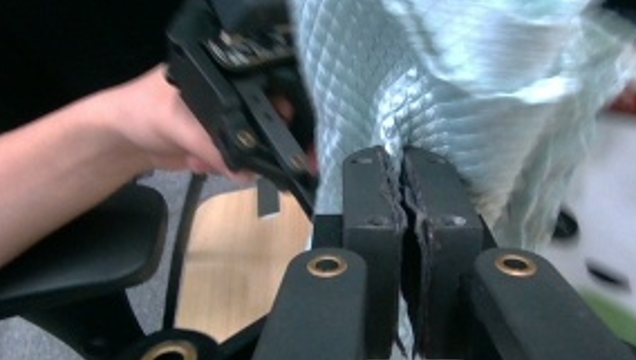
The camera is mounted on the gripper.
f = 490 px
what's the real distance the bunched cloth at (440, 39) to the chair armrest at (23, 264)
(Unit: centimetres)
roughly 36.2 cm
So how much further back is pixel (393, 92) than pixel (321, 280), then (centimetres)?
roughly 2.5 cm
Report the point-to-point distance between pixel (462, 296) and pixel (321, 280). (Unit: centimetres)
roughly 2.4 cm
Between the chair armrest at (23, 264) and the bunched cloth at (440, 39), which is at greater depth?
the chair armrest
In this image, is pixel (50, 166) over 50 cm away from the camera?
no
